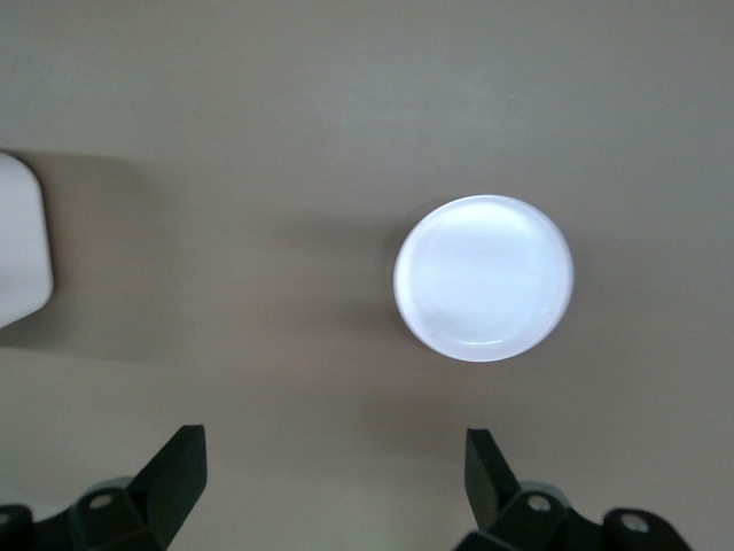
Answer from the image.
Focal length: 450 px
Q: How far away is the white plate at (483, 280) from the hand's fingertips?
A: 14.0 in
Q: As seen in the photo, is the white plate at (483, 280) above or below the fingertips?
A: above
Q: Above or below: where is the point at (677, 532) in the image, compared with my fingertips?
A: below
